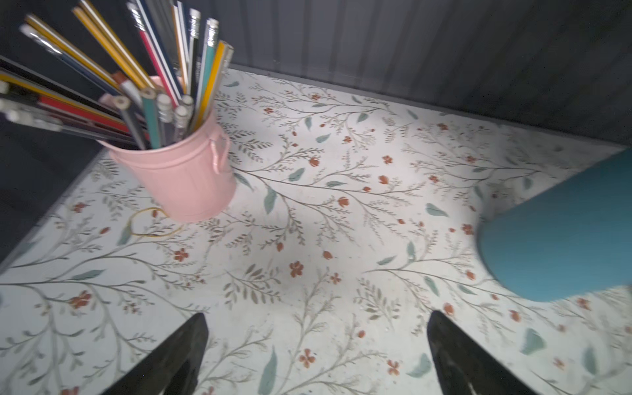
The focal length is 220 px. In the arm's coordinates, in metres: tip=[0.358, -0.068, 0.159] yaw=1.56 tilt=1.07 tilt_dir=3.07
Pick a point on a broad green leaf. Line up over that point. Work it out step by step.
Broad green leaf: at (268, 202)
Going straight down, the gripper lands at: (298, 345)
Gap right in the picture ≈ -0.045 m
Gap up in the picture ≈ 0.149 m
Picture right, in the arm's axes = (cos(yaw), sin(yaw)) = (cos(1.56), sin(1.56)) = (0.011, 1.000)
Picture up, in the arm's axes = (-sin(yaw), cos(yaw)) = (-1.000, 0.011)
Move = gap right · picture right + gap up · picture up = -0.045 · (0.011, 1.000) + 0.149 · (-1.000, 0.011) = (-0.149, -0.043) m
Target = tip + move = (0.358, -0.068) + (-0.149, -0.043) = (0.209, -0.111) m
Distance to move = √((-0.149)² + (-0.043)²) = 0.155 m
Lined up already (within 0.02 m)? 0.155 ≥ 0.02, so no
